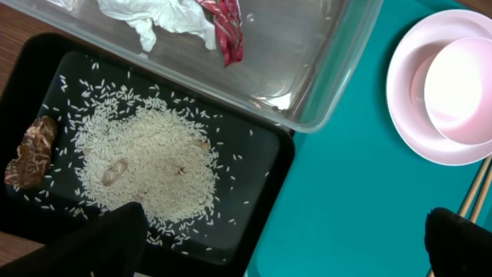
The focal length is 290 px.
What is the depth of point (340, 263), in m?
0.358
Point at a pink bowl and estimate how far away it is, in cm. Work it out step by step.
Position in the image: (473, 78)
Edges: (473, 37), (473, 144)
Apparent span = 144 - 37 = 107 px
True span ≈ 12.2 cm
Depth = focal length * true span / apparent span = 290 * 12.2 / 107 = 33.1 cm
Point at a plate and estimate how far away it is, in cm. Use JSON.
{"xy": [451, 24], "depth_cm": 35.0}
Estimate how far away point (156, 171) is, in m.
0.317
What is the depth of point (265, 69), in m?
0.332
